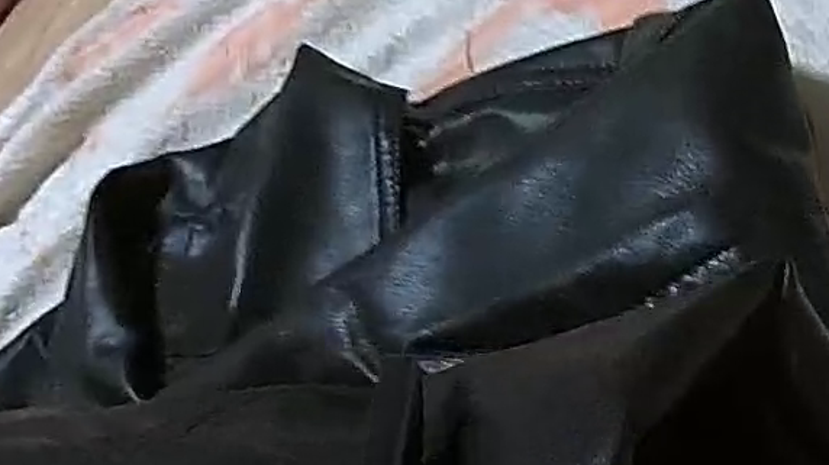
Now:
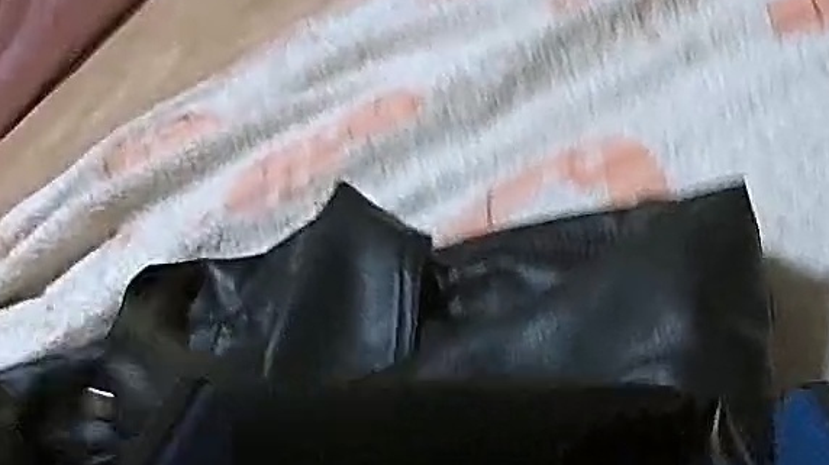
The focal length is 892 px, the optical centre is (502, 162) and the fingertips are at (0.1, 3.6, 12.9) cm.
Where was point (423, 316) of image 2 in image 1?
[406, 181]
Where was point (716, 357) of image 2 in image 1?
[751, 190]
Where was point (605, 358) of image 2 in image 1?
[618, 202]
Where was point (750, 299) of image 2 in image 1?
[781, 120]
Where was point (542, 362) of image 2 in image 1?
[544, 217]
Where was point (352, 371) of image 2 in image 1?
[335, 257]
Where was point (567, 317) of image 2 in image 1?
[568, 162]
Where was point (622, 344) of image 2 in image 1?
[637, 184]
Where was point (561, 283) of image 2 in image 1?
[557, 123]
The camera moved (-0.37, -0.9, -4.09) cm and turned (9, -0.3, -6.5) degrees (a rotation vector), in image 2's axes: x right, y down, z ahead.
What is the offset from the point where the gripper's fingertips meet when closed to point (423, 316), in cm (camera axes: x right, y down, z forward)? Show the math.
Match in image 1: (406, 181)
Lens distortion: small
Corrected for the turn = (406, 181) rotated by (-9, 0.3, 6.5) degrees = (400, 311)
Shift in x = 400 - 423 = -23 px
Pixels from centre = 400 - 502 = -102 px
Depth = (focal length * move right - pixels from centre * move ahead) / shift = (892 * (-0.37) - (-102) * (-4.09)) / (-23) = (-330.04 - 417.18) / (-23) = -747.22 / (-23) = 32.5 cm
Right of the camera = (x - centre x) * depth / focal length = (423 - 502) * 32.5 / 892 = -2.9 cm
Down from the camera = (y - centre y) * depth / focal length = (316 - 162) * 32.5 / 892 = 5.6 cm
From the fingertips = (right, down, depth) - fingertips = (-2.9, 5.6, 32.5) - (0.1, 3.6, 12.9) = (-3.0, 2.0, 19.6) cm
Between the fingers? no
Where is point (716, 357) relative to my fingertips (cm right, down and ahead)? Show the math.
Match in image 1: (751, 190)
Lens distortion: too large to triangulate
Depth by eye ≈ 21.7 cm
Right of the camera ≈ 5.4 cm
Down from the camera ≈ 4.9 cm
From the fingertips = (right, down, depth) - fingertips = (5.4, 4.9, 21.7) - (0.1, 3.6, 12.9) = (5.3, 1.3, 8.8) cm
Between the fingers? no
